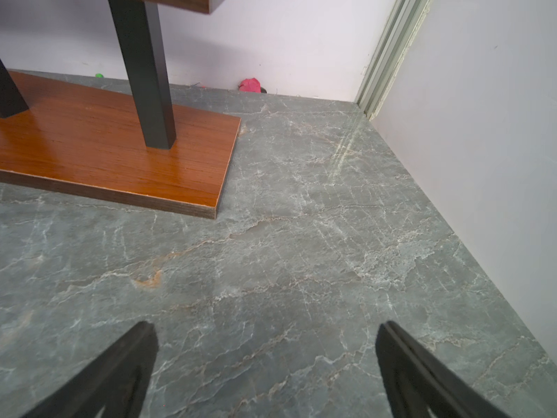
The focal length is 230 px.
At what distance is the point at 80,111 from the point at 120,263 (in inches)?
7.53

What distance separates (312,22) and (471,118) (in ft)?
0.935

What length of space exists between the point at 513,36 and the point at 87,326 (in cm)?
49.2

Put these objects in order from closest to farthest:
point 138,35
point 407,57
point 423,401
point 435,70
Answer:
point 423,401
point 138,35
point 435,70
point 407,57

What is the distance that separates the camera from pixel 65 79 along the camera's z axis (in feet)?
1.025

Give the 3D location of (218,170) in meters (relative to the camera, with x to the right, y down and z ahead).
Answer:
(-0.062, -0.036, 0.235)

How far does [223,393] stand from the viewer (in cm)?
13.7

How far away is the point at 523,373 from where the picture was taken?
18.9 centimetres

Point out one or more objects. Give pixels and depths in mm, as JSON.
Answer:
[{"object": "stepped wooden stand", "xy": [91, 156], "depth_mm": 209}]

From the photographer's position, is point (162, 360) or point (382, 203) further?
point (382, 203)

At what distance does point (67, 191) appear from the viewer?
0.194 meters

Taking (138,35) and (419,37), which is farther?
(419,37)

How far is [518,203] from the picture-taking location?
0.948ft

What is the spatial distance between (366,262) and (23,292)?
0.261 meters

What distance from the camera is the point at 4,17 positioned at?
273 mm

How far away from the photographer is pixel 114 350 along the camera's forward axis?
0.071 metres

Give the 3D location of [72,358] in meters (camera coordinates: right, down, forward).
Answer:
(-0.121, 0.082, 0.130)

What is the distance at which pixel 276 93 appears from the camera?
0.469m
